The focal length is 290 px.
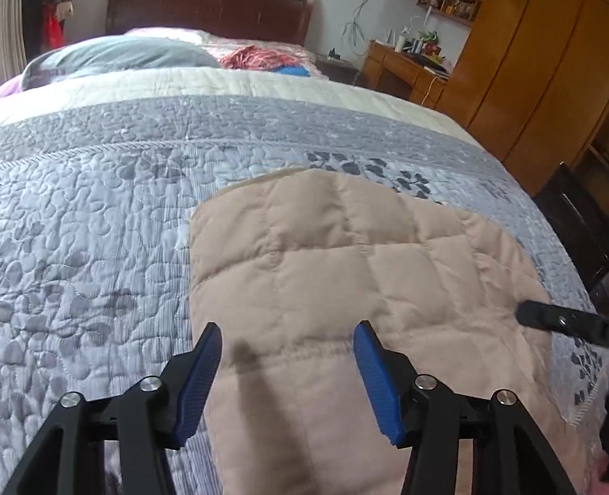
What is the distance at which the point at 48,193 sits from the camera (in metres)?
0.211

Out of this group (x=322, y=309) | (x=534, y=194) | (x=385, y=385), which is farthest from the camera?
(x=534, y=194)

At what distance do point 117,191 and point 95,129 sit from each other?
0.152 metres

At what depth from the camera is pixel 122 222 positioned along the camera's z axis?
0.718 feet

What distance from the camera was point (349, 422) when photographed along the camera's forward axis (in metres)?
0.099

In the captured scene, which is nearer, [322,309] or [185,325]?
[322,309]

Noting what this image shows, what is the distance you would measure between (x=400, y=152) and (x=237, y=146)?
0.264 metres

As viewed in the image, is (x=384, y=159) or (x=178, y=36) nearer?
(x=384, y=159)

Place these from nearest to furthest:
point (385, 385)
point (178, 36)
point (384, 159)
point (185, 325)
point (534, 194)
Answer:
point (385, 385), point (185, 325), point (384, 159), point (534, 194), point (178, 36)

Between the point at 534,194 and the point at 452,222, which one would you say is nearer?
the point at 452,222

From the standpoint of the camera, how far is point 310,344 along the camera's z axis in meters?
0.120

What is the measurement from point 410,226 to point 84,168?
0.326 metres

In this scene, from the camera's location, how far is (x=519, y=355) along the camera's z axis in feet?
0.431

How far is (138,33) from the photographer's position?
55.94 inches

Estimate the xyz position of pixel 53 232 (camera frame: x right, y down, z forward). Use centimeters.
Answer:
(-22.6, -1.5, 18.9)

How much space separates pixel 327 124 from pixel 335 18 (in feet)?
8.248

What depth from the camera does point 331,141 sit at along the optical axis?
1.297ft

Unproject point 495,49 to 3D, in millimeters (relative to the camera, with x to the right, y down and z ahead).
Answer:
(1206, -1223, 1181)

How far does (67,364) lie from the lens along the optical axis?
0.437 ft

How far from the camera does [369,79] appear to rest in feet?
7.935

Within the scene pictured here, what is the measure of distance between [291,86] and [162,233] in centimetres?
44.5

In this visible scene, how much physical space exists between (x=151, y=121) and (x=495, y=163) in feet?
2.421

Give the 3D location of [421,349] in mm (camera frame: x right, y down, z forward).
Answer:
(56, 48, 124)
